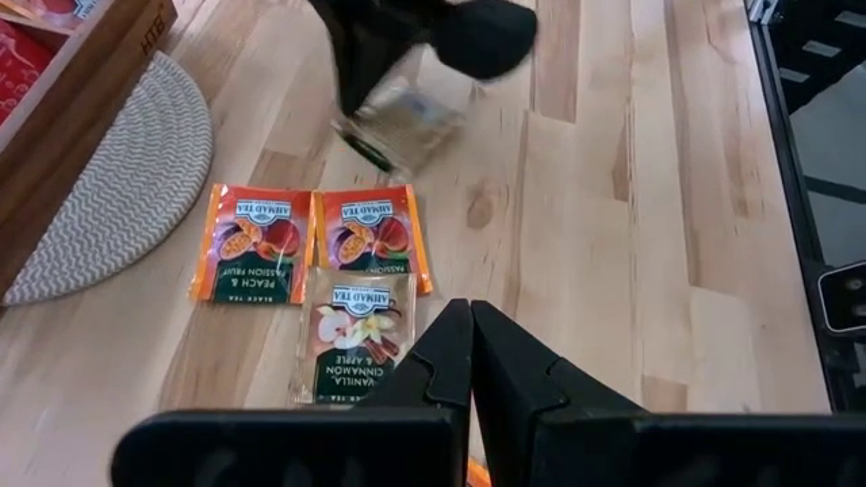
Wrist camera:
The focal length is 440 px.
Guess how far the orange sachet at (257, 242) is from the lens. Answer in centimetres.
26.2 cm
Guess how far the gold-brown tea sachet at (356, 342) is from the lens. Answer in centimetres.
24.8 cm
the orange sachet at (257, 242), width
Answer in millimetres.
63 mm
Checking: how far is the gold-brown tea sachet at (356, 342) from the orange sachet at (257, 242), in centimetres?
8.5 cm
